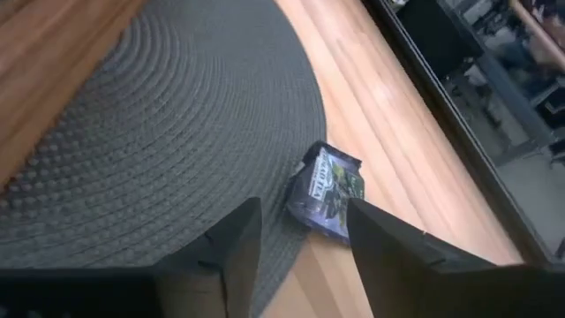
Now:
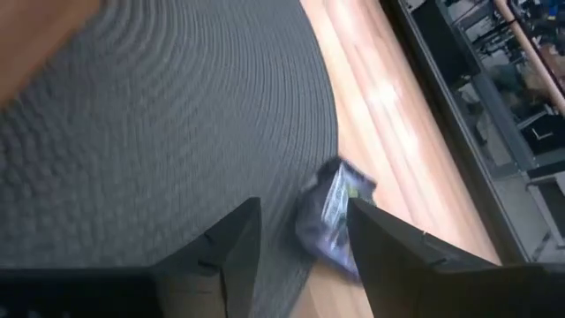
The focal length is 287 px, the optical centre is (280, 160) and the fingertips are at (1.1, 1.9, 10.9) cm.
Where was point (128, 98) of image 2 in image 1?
[143, 107]
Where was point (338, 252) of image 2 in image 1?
[329, 220]
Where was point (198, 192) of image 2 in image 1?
[204, 178]
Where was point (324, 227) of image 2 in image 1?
[312, 200]
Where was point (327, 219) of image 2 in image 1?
[315, 194]
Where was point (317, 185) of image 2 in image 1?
[304, 168]
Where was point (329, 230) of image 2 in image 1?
[318, 203]
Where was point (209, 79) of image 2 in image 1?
[208, 88]
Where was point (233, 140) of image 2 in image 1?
[231, 136]
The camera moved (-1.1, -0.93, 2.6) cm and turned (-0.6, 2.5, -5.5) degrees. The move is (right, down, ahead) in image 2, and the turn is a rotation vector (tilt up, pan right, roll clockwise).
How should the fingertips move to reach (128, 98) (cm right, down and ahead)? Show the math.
In image 1: (143, 107)
Lens distortion: small
Without the rotation = (143, 107) rotated by (0.6, -2.5, 5.5) degrees = (133, 89)
Parallax in y = 89 - 98 = -9 px, too small to triangulate
Depth by eye ≈ 11.3 cm
Right of the camera = (x - centre x) * depth / focal length = (128 - 280) * 11.3 / 287 = -6.0 cm
Down from the camera = (y - centre y) * depth / focal length = (98 - 160) * 11.3 / 287 = -2.4 cm
From the fingertips = (right, down, depth) - fingertips = (-6.0, -2.4, 11.3) - (1.1, 1.9, 10.9) = (-7.1, -4.3, 0.4) cm
Is that point where the fingertips would close? no
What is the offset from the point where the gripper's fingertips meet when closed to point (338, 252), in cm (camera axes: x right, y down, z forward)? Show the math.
In image 1: (329, 220)
Lens distortion: small
Without the rotation = (329, 220) rotated by (0.6, -2.5, 5.5) degrees = (310, 220)
Parallax in y = 220 - 252 = -32 px
Pixels from centre = 220 - 160 = 60 px
Depth = (focal length * move down - pixels from centre * move ahead) / parallax = (287 * (-0.93) - 60 * 2.6) / (-32) = (-266.91 - 156) / (-32) = -422.91 / (-32) = 13.2 cm
Right of the camera = (x - centre x) * depth / focal length = (338 - 280) * 13.2 / 287 = 2.7 cm
Down from the camera = (y - centre y) * depth / focal length = (252 - 160) * 13.2 / 287 = 4.2 cm
From the fingertips = (right, down, depth) - fingertips = (2.7, 4.2, 13.2) - (1.1, 1.9, 10.9) = (1.6, 2.3, 2.3) cm
Is that point where the fingertips would close? no
